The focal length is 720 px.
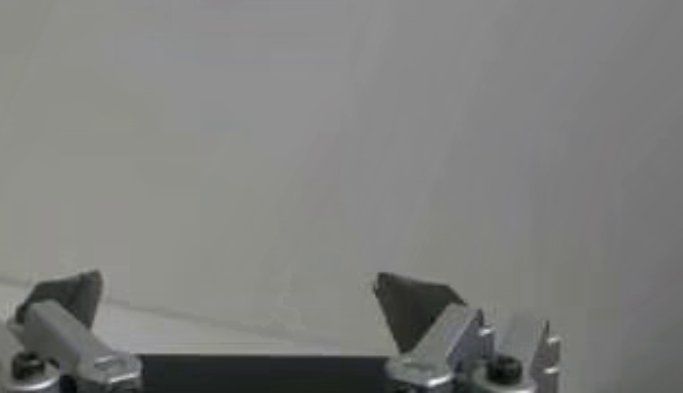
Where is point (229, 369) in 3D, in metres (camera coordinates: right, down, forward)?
(-0.026, 0.039, 0.166)

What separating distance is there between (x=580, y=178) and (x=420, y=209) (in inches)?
4.69

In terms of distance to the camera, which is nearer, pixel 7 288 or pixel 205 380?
pixel 205 380

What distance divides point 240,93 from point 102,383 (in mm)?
444

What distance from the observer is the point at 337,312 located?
0.611m

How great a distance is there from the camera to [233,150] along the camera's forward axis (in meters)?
0.577

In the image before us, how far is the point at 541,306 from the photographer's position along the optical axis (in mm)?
606

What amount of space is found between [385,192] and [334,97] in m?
0.084

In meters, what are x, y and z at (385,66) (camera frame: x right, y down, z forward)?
(0.032, -0.100, 0.560)

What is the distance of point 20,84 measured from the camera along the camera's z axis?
1.851ft

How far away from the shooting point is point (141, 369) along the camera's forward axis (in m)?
0.147

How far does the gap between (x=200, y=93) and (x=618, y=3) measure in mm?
315

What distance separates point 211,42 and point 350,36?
0.356 feet

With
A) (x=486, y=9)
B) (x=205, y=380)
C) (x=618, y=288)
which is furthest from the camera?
(x=618, y=288)

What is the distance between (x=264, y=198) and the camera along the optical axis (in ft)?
1.923

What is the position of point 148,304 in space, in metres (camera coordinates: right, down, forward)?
(-0.167, 0.093, 0.612)

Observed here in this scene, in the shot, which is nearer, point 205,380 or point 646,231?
point 205,380

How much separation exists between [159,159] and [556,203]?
31.1cm

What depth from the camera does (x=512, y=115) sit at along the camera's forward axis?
0.569 m

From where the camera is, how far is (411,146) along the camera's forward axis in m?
0.576

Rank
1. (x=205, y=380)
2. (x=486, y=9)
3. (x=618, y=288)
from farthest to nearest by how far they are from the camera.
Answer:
(x=618, y=288) > (x=486, y=9) > (x=205, y=380)

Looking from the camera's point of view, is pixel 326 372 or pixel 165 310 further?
pixel 165 310

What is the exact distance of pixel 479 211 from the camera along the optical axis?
23.16 inches
